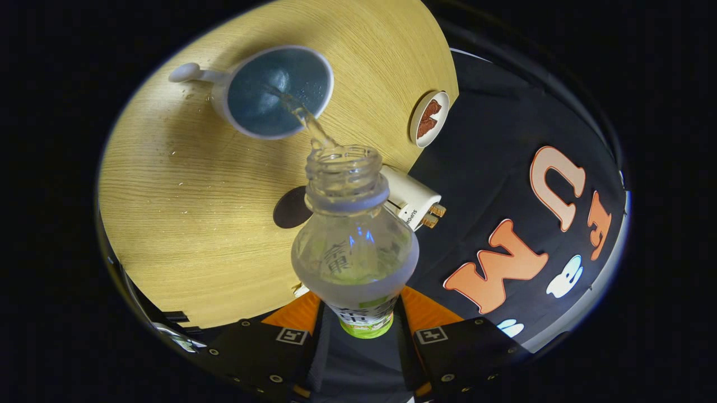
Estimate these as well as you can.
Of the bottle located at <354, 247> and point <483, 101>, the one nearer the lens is the bottle located at <354, 247>.
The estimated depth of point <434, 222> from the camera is 47.3 centimetres.
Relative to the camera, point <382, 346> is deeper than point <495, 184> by 14.1 centimetres.
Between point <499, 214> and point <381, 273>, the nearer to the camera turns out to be point <381, 273>.
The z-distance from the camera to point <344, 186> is 6.7 centimetres.
